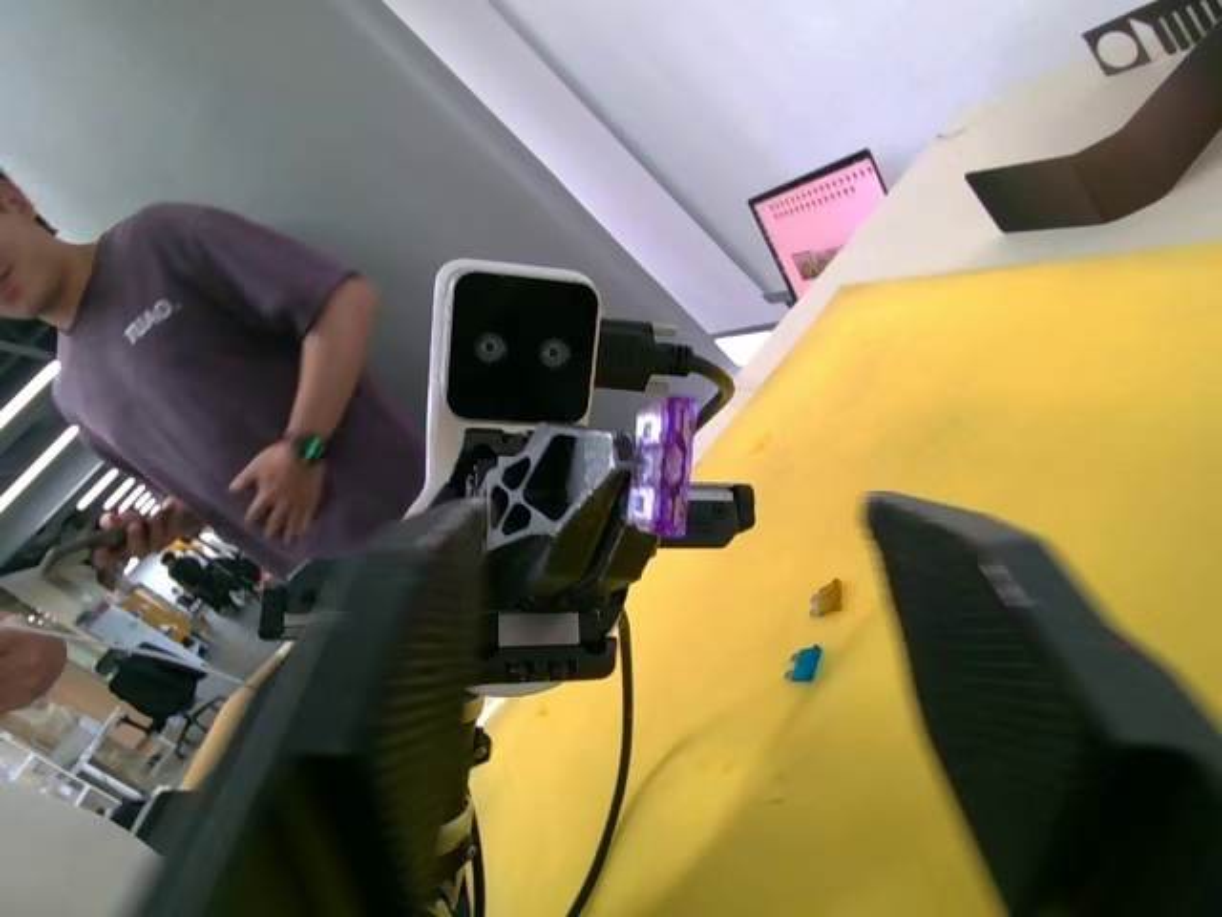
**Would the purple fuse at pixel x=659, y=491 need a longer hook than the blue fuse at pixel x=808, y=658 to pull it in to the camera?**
No.

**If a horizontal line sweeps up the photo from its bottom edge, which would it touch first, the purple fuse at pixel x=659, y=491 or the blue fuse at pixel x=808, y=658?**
The blue fuse.

